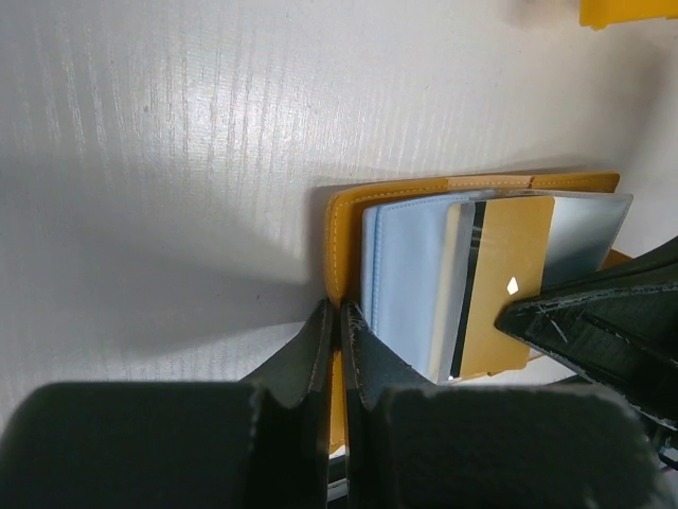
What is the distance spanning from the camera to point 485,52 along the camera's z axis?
5.87 inches

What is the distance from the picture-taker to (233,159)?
0.12 meters

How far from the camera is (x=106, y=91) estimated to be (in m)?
0.10

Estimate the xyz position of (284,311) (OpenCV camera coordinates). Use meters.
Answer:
(-0.017, 0.018, 0.144)

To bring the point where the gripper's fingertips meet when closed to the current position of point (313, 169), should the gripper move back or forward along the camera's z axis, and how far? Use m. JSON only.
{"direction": "back", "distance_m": 0.019}

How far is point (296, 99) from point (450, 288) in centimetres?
9.3

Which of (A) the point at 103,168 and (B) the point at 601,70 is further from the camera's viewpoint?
(B) the point at 601,70

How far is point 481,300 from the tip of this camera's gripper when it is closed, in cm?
6.9

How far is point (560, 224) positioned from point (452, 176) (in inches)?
2.24

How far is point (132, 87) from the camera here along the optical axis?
99 millimetres

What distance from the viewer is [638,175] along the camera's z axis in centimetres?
23.4

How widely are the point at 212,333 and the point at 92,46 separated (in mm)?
83

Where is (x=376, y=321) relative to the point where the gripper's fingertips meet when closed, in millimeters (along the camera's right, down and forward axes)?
(17, 6, 3)

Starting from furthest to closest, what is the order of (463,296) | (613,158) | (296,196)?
(613,158) > (463,296) > (296,196)

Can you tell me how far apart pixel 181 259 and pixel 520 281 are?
0.14 m

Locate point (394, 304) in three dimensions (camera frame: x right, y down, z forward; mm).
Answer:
(23, 17, 155)

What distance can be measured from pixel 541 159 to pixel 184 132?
0.503 feet

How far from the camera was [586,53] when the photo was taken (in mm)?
177

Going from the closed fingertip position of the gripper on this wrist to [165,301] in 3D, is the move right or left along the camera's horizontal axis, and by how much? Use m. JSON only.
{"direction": "left", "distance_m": 0.047}

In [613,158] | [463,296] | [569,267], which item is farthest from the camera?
[613,158]

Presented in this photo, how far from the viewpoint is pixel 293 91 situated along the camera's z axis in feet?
0.39

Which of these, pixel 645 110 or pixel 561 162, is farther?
pixel 645 110

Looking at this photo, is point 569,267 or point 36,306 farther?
point 569,267

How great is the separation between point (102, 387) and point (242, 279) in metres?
0.10

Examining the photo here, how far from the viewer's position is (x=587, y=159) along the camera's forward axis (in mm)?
203

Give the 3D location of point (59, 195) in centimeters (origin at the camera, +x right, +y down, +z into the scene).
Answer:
(-6.5, -1.5, 10.0)

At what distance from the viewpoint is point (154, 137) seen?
4.15 inches
